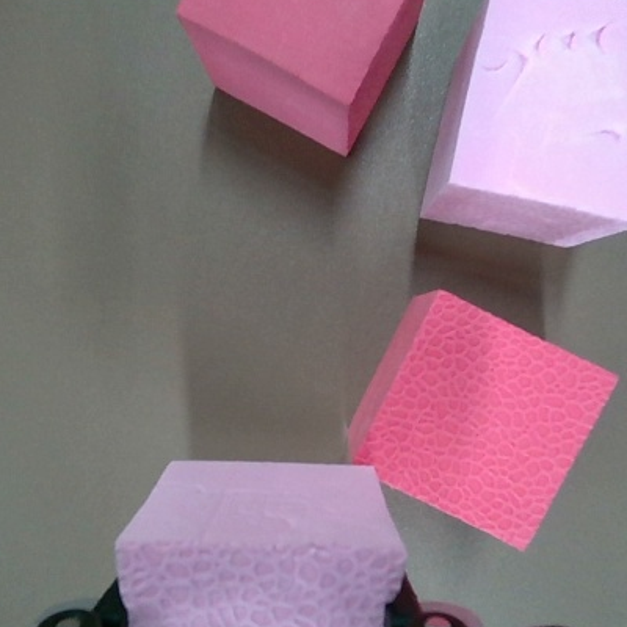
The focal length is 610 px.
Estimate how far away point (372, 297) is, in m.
0.24
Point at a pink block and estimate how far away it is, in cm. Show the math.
Pixel: (477, 417)
Endpoints: (432, 504), (519, 330)
Size in pixels = sqrt((519 - 432)^2 + (504 - 330)^2) = 195 px
Physical size ≈ 5.8 cm
Depth = focal length * physical size / size in pixels = 610 * 5.8 / 195 = 18.1 cm
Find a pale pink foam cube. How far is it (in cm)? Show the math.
Pixel: (260, 571)
Endpoints: (123, 596), (394, 596)
Size in pixels = 394 - 123 = 271 px
Physical size ≈ 5.7 cm
Depth = focal length * physical size / size in pixels = 610 * 5.7 / 271 = 12.8 cm
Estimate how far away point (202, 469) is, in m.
0.16
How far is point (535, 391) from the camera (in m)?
0.18
